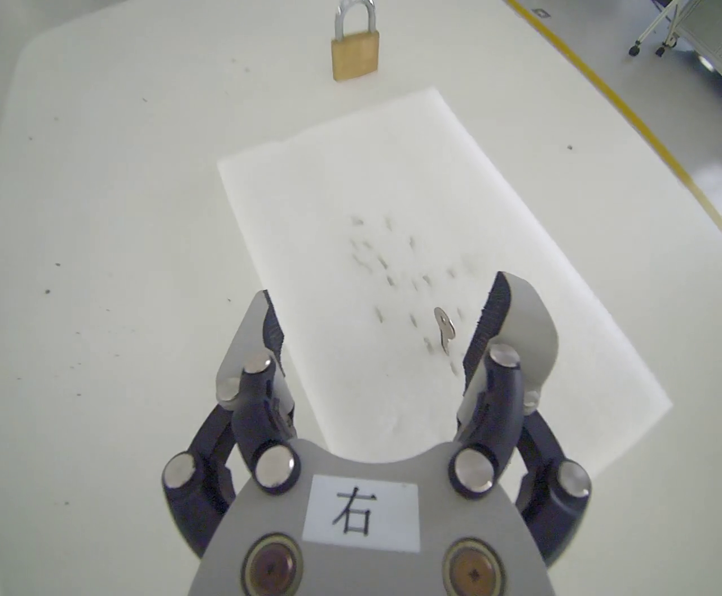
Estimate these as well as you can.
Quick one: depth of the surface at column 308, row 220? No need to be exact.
About 0.19 m.
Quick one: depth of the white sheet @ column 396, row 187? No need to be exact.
About 0.20 m.
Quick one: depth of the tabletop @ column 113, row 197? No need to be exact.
About 0.20 m.
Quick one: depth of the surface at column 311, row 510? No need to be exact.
About 0.05 m.
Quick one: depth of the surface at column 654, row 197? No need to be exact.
About 0.22 m.
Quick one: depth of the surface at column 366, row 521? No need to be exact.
About 0.05 m.
